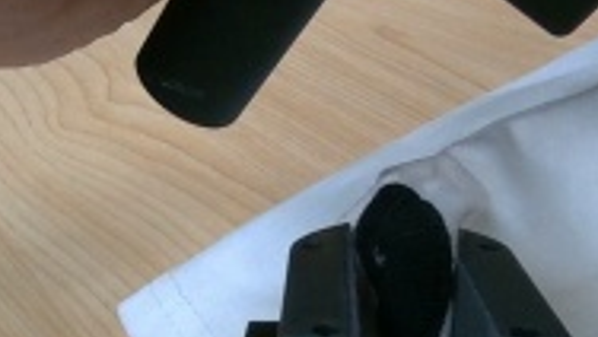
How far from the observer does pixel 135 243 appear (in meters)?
0.251

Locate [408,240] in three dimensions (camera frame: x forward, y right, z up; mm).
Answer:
(97, 16, -10)

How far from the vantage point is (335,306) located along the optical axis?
80mm

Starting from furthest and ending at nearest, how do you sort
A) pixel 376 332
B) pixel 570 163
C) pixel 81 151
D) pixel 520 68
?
pixel 81 151 > pixel 520 68 > pixel 570 163 > pixel 376 332

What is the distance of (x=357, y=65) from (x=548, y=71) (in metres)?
0.082

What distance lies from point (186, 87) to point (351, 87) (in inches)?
6.33

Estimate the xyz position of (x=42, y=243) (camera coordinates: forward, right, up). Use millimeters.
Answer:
(264, -97, -29)

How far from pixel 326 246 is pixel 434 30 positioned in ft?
0.735

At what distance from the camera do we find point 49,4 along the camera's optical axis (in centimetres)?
9.6

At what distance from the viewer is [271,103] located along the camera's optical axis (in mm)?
295

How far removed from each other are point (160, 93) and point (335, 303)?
0.071 meters

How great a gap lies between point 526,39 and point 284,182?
0.386 ft

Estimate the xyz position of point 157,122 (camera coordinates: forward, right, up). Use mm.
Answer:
(306, -61, 19)

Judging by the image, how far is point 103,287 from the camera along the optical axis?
239 millimetres

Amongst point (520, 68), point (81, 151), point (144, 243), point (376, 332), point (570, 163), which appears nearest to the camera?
point (376, 332)

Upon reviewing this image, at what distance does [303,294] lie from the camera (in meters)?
0.084

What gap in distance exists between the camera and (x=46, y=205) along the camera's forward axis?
28.2 cm

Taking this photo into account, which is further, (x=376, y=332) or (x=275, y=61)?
(x=275, y=61)

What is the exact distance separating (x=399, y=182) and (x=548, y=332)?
1.64 inches

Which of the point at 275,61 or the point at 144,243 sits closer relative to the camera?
the point at 275,61

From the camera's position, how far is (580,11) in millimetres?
115

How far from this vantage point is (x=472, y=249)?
9.5cm
